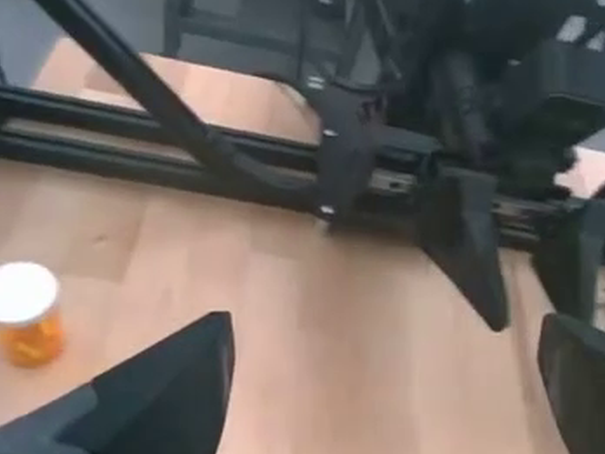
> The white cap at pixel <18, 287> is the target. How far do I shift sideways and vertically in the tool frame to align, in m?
Left by 0.203 meters, then down by 0.084 meters.
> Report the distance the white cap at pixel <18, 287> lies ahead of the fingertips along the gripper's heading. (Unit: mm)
217 millimeters.
